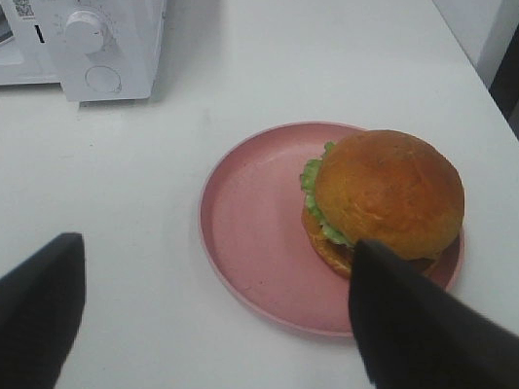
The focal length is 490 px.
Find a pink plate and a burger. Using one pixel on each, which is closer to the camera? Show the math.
Pink plate: at (251, 230), depth ≈ 41.2 cm
Burger: at (388, 195), depth ≈ 32.4 cm
Depths: 32.4 < 41.2
Closer: burger
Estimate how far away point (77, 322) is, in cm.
11.2
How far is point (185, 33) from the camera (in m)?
0.61
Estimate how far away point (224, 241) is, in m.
0.41
